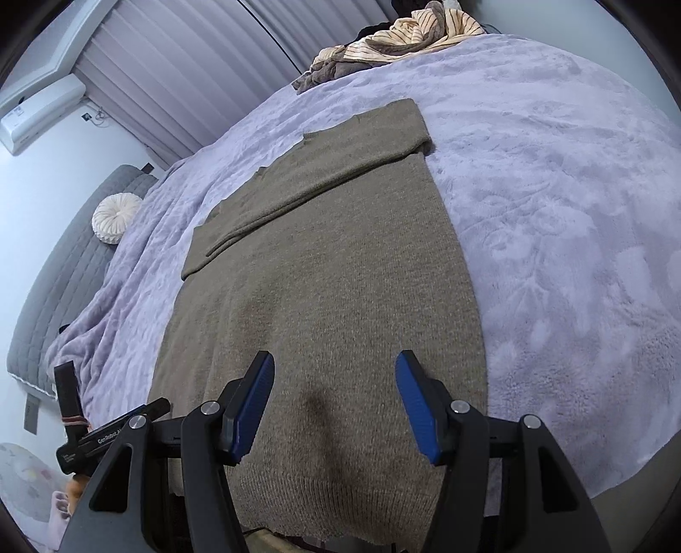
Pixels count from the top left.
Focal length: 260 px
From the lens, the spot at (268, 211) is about 13 inches away.
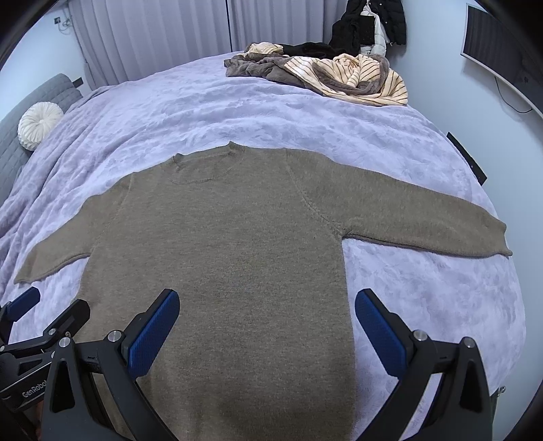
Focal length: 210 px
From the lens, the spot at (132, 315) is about 8 inches away.
